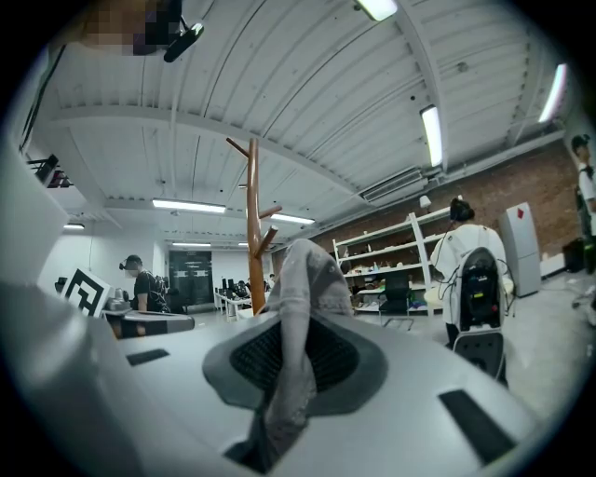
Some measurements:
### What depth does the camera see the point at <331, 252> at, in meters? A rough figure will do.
about 4.13 meters

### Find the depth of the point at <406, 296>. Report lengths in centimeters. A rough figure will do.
about 187 centimeters

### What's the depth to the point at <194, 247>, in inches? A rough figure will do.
about 162 inches

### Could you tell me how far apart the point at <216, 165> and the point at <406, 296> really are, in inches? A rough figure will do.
about 139 inches

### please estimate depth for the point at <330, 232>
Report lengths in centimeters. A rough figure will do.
about 428 centimeters

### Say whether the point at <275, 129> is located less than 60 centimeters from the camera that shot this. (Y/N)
N

